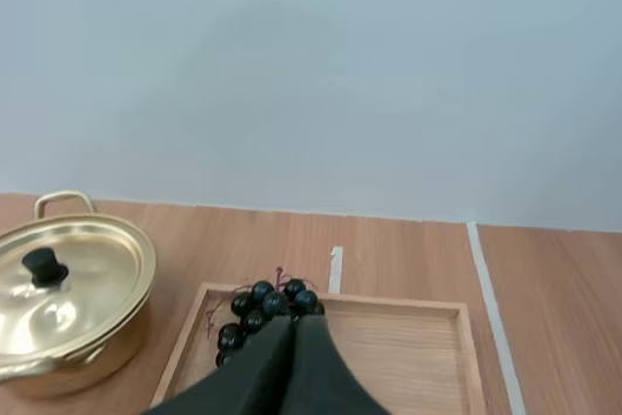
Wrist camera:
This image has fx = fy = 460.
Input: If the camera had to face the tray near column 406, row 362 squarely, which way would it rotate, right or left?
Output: right
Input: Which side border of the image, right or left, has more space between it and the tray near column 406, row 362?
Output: left
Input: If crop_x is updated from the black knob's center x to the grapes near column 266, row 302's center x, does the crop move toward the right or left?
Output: right
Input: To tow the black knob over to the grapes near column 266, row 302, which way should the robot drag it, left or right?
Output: right
